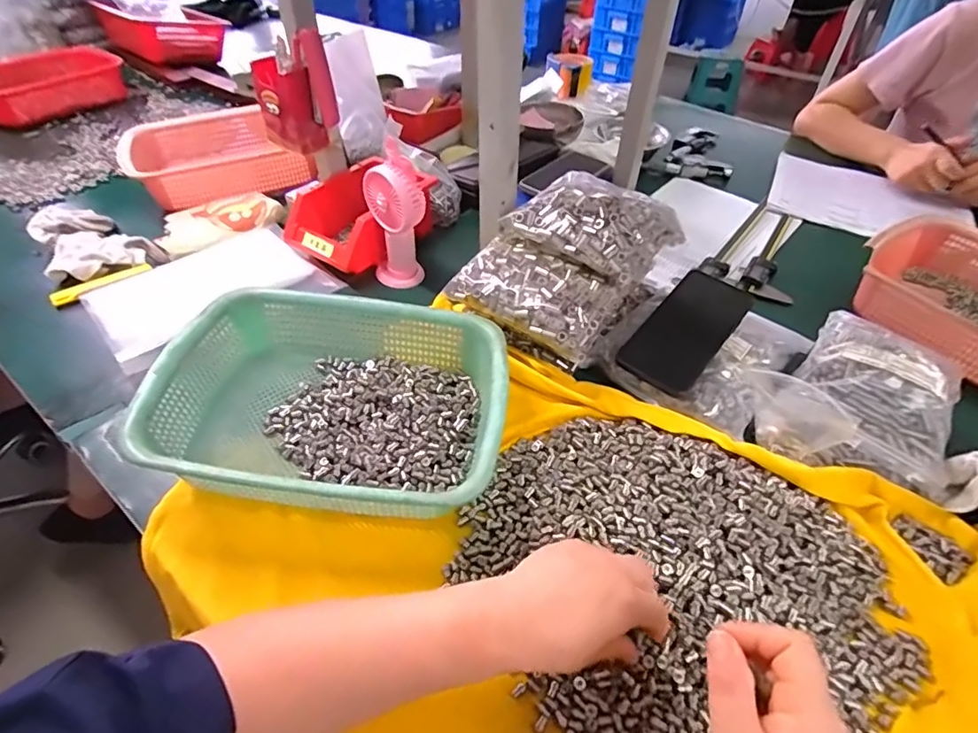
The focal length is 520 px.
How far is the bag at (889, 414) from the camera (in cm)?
51.6
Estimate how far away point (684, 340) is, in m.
0.539
